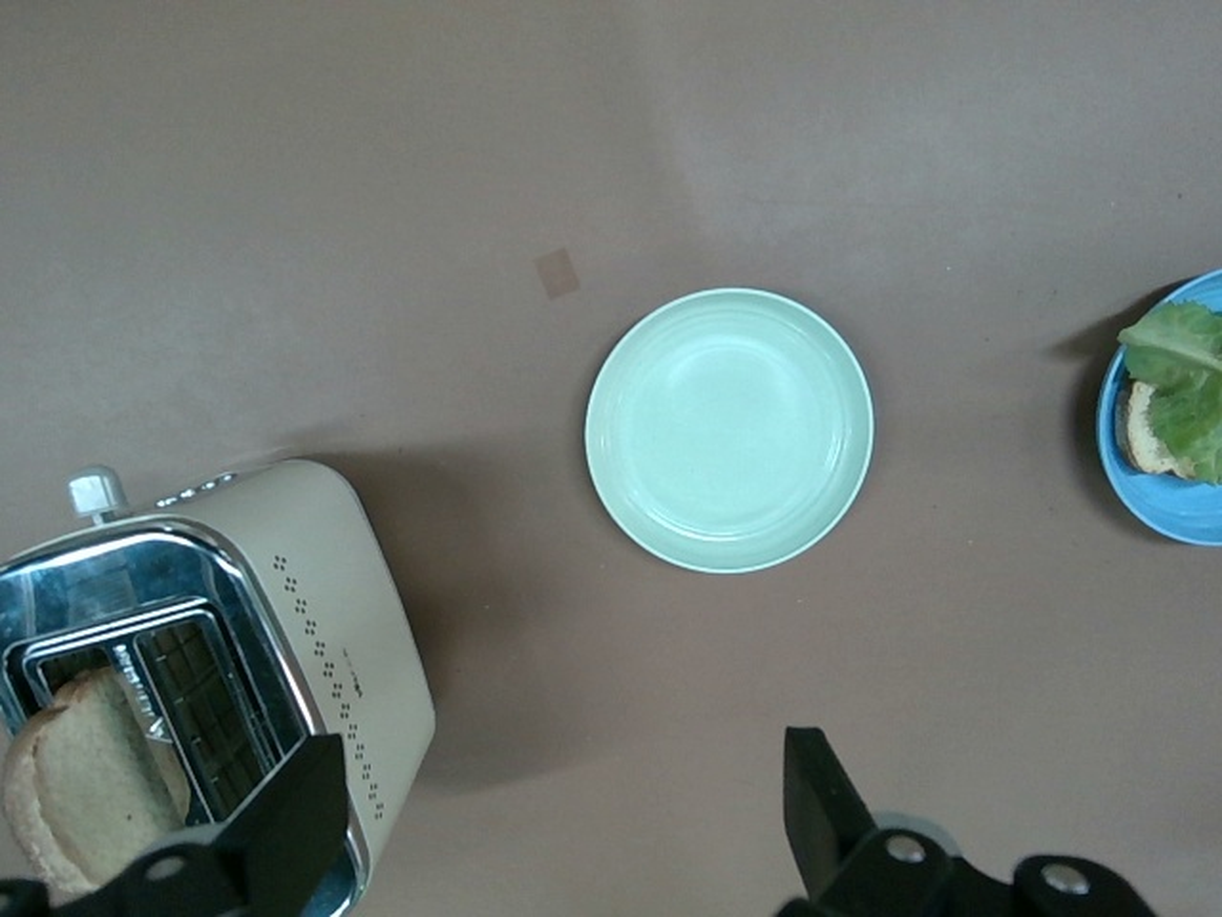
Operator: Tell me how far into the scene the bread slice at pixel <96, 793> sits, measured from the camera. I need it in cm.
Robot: about 36.4 cm
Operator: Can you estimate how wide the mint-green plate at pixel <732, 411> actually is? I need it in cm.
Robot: about 19.9 cm
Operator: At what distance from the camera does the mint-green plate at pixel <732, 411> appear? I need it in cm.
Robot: about 52.5 cm
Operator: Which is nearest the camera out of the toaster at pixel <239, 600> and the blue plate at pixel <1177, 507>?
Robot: the toaster
